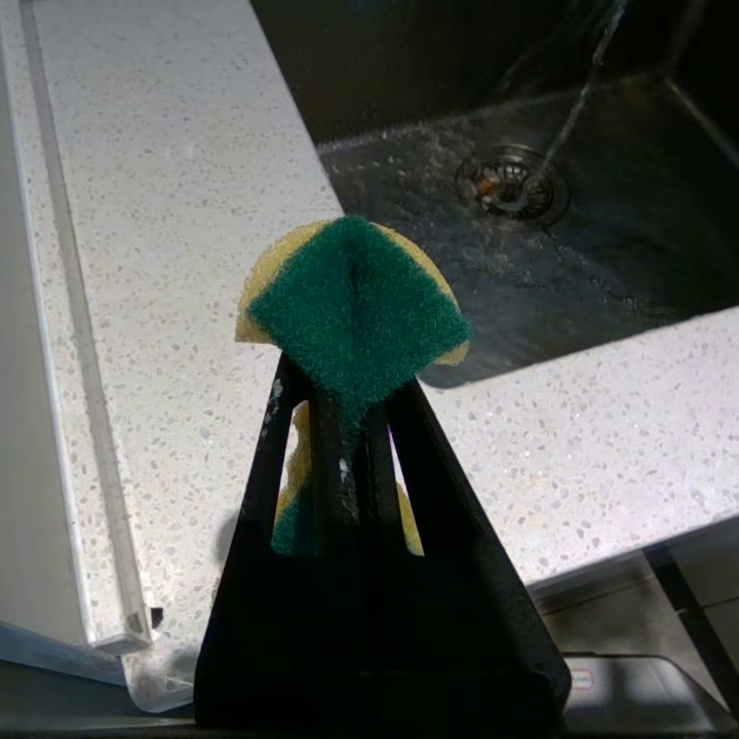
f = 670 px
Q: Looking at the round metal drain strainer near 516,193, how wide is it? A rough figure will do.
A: Looks like 11 centimeters.
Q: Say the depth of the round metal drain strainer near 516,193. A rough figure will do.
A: Looks like 69 centimeters.
